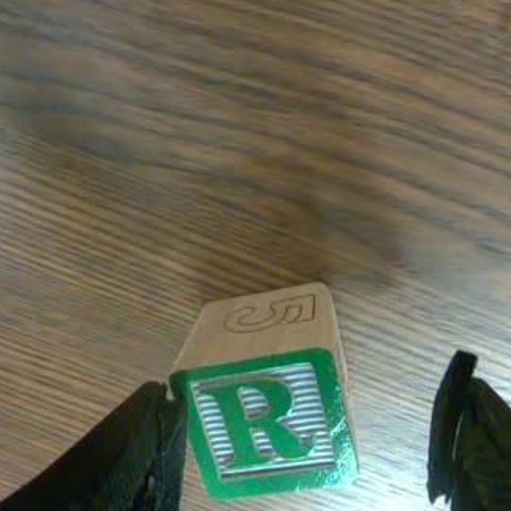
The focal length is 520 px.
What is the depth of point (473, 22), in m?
0.101
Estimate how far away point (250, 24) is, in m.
0.104
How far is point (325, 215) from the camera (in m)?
0.114
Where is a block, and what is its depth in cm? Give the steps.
Location: (258, 377)
Edge pixels: (189, 407), (345, 380)
Span in the image = sqrt((345 - 189)**2 + (407 - 380)**2) = 158 px
True span ~ 2.7 cm
Distance from the camera = focal length * true span / span in the image = 520 * 2.7 / 158 = 8.9 cm
